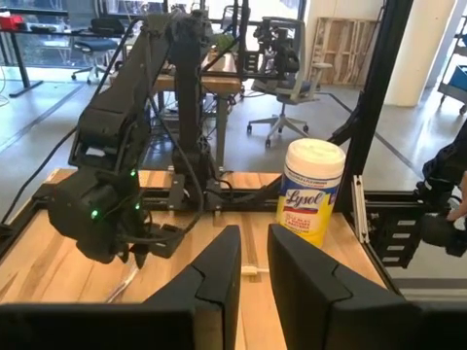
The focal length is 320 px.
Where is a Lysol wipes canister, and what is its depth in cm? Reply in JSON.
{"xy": [315, 157], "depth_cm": 56.1}
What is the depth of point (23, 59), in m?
4.462
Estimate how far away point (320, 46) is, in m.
4.904
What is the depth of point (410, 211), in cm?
78.2
